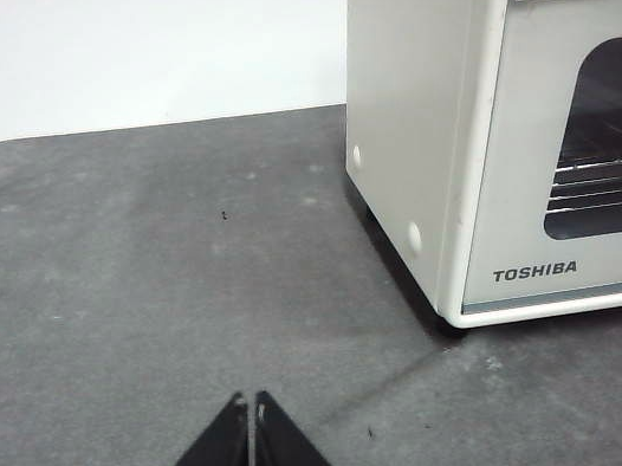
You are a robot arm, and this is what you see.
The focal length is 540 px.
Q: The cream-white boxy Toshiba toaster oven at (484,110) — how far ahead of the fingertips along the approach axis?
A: 4.1 in
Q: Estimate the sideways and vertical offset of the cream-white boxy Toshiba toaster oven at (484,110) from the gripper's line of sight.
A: right: 3.5 in; up: 2.4 in
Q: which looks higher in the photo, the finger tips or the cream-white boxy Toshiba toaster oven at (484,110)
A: the cream-white boxy Toshiba toaster oven at (484,110)
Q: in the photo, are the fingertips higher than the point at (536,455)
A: yes
